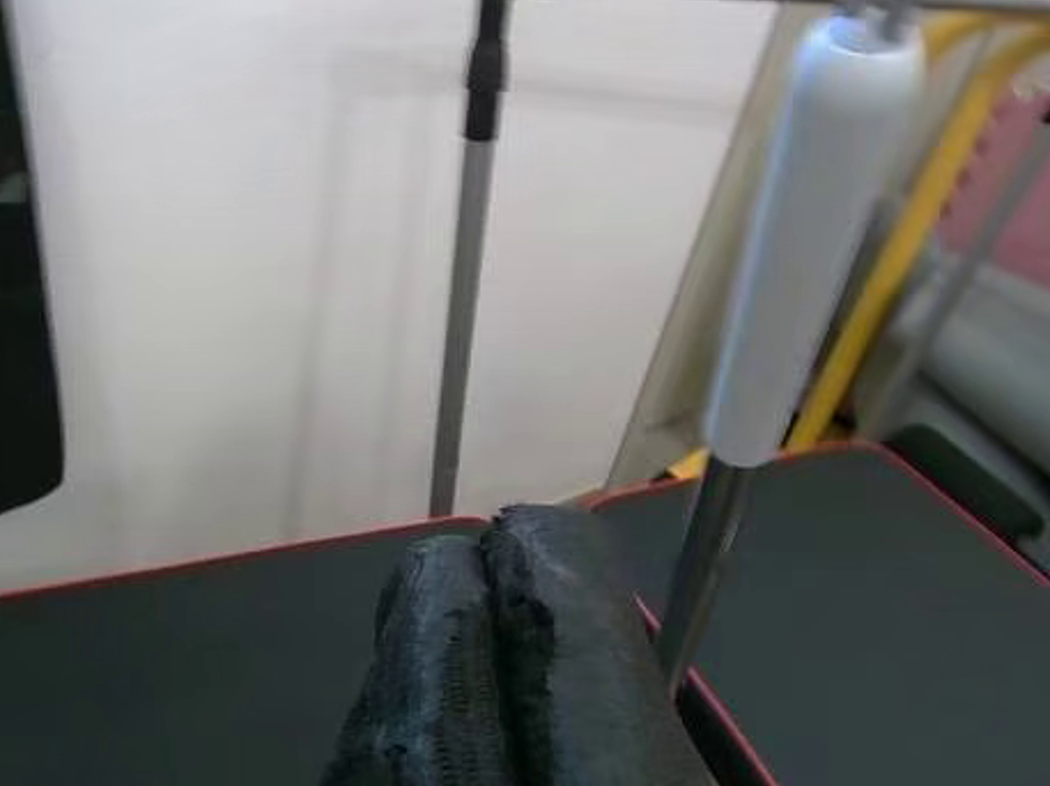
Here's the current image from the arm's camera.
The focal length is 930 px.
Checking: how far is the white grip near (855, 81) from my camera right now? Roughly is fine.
About 19 centimeters.

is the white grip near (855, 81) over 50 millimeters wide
Nope.

